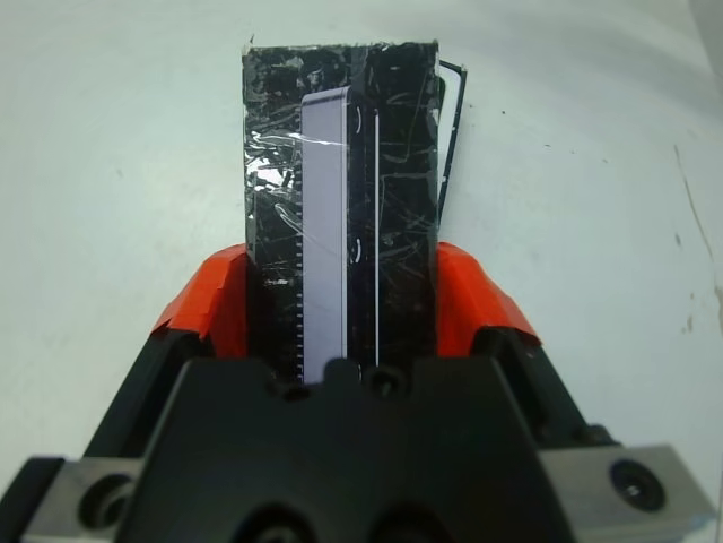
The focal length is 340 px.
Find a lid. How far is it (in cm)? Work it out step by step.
Pixel: (342, 215)
Edges: (246, 214), (437, 211)
Size in the image = sqrt((437 - 246)^2 + (214 - 211)^2) = 191 px
Physical size: about 6.1 cm
Distance from the camera = focal length * physical size / size in the image = 340 * 6.1 / 191 = 10.9 cm
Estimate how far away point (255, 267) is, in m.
0.111
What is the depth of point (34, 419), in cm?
11.5
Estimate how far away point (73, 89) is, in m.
0.171
